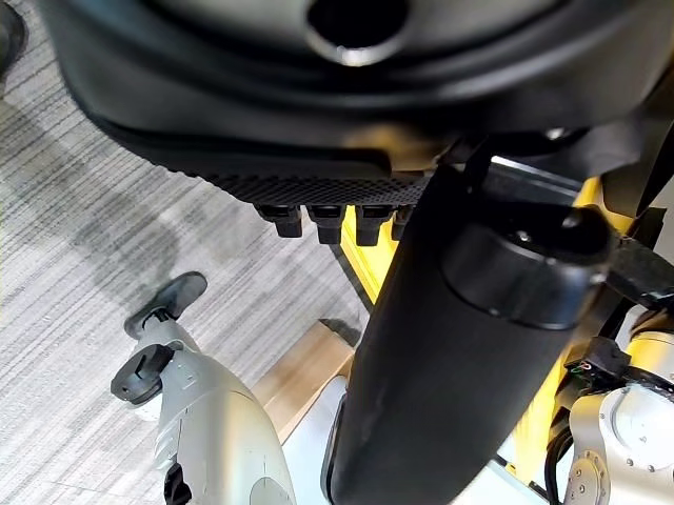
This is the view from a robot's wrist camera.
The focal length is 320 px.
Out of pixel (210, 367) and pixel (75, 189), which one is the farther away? pixel (75, 189)
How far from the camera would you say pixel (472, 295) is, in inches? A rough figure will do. 2
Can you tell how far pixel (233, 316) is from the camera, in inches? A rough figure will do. 30
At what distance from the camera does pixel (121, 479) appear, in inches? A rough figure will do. 30
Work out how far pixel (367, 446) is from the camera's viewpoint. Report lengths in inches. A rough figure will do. 3
